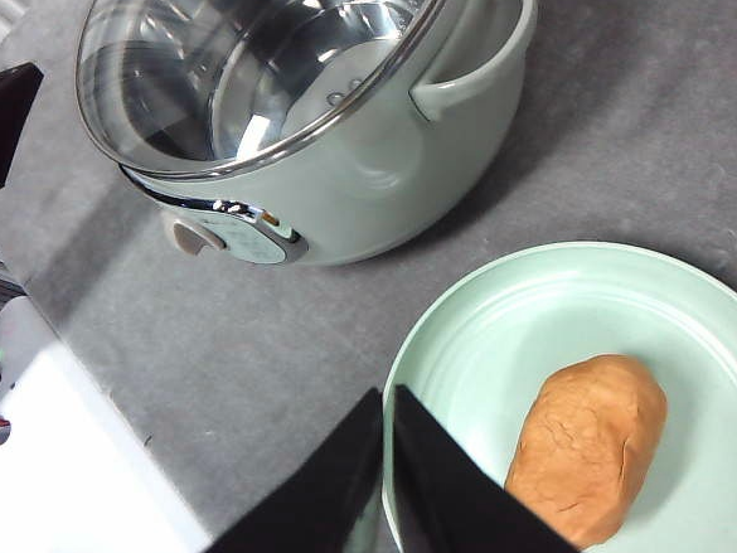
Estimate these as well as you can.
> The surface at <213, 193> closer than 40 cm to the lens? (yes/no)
yes
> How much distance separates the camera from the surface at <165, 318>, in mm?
Approximately 438 mm.
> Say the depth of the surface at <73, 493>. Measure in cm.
Roughly 41.7 cm from the viewpoint.
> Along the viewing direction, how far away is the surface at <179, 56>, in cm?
About 39.6 cm.
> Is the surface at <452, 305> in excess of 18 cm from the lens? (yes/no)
yes
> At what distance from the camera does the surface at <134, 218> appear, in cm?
Maybe 49.2 cm.
